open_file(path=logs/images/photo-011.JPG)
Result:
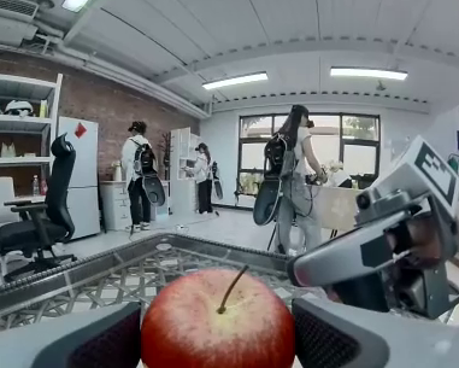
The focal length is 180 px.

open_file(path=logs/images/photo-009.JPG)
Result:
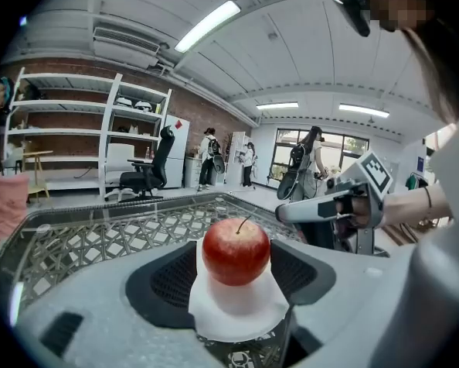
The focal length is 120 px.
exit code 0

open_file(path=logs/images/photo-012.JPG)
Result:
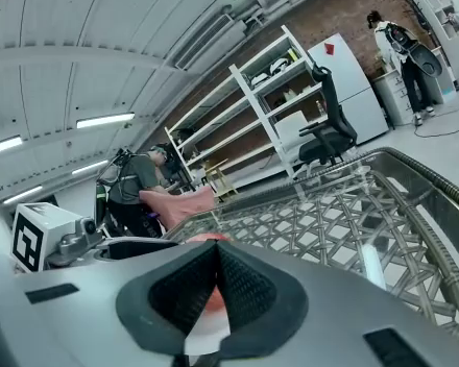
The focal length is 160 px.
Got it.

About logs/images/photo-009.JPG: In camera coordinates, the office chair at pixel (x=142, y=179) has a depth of 119 centimeters.
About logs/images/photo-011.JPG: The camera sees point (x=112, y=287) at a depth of 19 centimeters.
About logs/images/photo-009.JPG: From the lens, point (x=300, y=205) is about 13 centimeters away.
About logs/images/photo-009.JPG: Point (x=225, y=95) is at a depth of 331 centimeters.
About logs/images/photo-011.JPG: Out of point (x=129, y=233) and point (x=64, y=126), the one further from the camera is point (x=129, y=233).
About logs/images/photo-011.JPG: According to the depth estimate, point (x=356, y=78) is 308 centimeters from the camera.
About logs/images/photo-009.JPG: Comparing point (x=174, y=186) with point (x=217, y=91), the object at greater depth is point (x=217, y=91).
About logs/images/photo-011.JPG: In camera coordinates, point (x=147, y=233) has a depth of 239 centimeters.
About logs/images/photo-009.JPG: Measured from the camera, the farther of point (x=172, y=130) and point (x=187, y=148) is point (x=187, y=148).
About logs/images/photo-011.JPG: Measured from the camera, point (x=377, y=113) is 378 centimeters away.
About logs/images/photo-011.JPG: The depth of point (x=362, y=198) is 17 centimeters.
